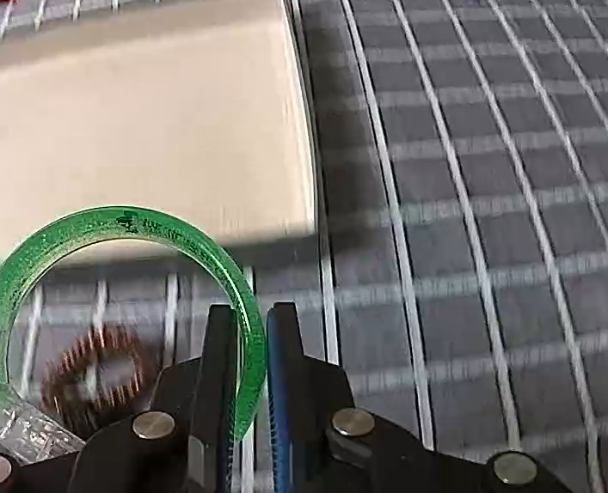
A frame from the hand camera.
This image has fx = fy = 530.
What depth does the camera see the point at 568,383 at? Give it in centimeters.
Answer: 22.6 cm.
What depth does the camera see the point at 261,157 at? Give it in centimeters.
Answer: 30.3 cm.
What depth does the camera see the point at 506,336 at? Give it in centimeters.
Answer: 24.2 cm.
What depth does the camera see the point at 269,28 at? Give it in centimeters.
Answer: 36.4 cm.
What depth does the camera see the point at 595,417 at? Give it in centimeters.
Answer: 21.6 cm.
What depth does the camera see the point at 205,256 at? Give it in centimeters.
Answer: 13.4 cm.
